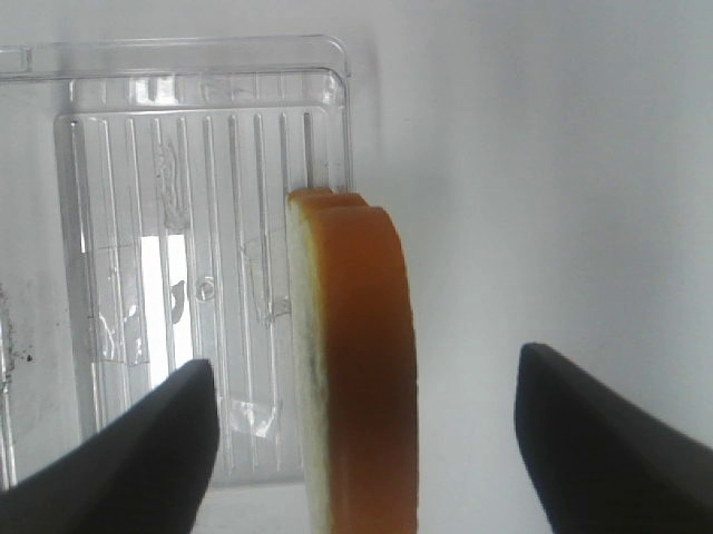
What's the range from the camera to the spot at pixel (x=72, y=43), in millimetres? 240 mm.
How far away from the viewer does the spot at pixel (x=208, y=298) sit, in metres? 0.252 m.
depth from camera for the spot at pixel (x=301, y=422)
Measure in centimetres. 25.9 cm.
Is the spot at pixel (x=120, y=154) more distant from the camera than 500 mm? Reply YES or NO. NO.
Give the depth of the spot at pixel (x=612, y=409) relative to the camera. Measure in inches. 3.5 in.
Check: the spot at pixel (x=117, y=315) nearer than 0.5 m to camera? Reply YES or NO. YES.
